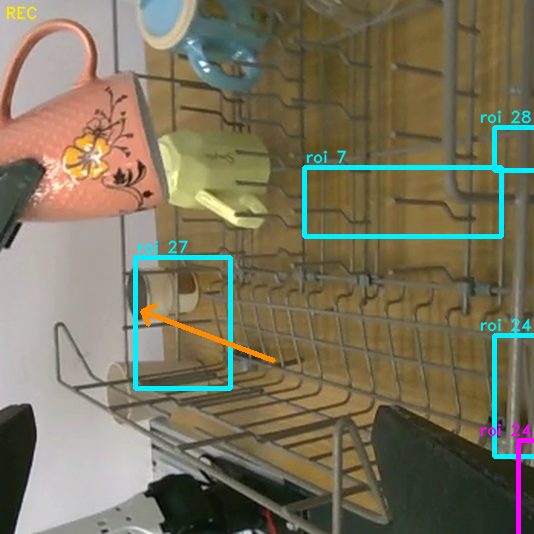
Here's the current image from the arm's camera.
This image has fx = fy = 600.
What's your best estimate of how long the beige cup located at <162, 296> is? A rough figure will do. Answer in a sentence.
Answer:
I'd put the beige cup located at <162, 296> at 11 cm.
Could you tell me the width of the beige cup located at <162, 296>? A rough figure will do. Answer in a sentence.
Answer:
I'd put it at 7 cm.
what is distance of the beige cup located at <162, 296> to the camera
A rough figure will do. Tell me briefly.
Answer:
Estimated at 84 cm.
